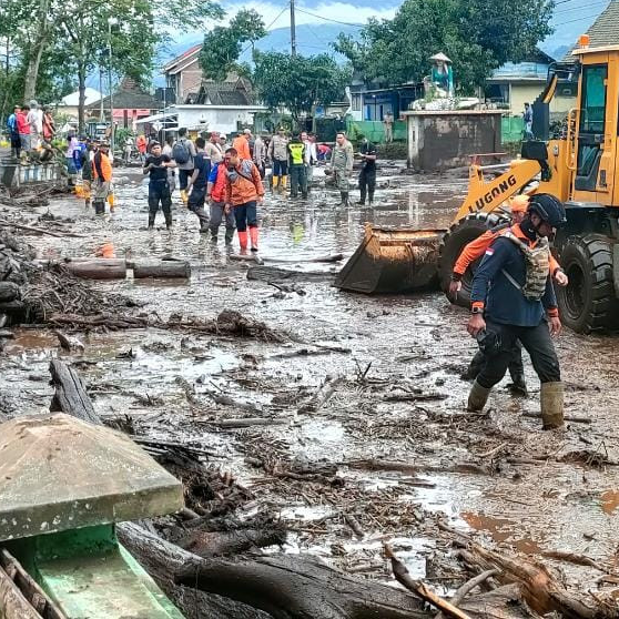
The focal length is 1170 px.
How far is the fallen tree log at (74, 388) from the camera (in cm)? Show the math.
Opposite edges: (55, 358), (86, 421)
Actual size ≈ 38.1 cm
Size in pixels = √((86 - 55)² + (421 - 358)²) = 70 px
Distance = focal length · actual size / size in pixels = 1170 · 38.1 / 70 = 636.8 cm
